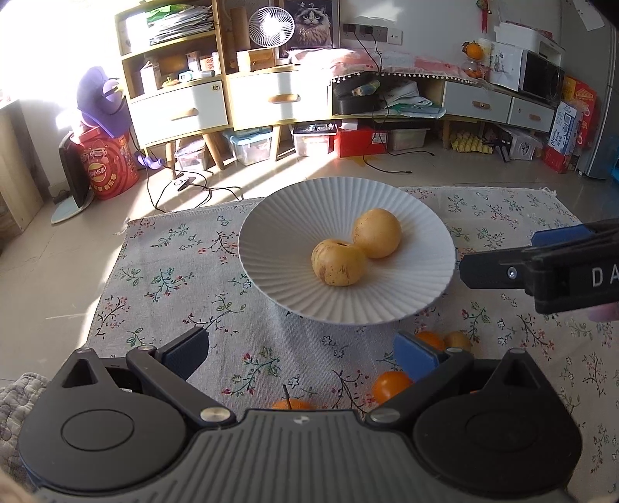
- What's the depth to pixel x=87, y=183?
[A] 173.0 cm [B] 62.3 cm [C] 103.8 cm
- C
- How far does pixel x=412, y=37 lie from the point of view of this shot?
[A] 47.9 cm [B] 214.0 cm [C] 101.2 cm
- C
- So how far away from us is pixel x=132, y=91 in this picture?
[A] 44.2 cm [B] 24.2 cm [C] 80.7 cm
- C
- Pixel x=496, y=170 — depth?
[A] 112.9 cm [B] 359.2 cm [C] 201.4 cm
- A
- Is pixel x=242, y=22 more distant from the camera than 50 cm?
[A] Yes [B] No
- A
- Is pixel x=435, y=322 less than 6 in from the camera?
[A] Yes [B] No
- B
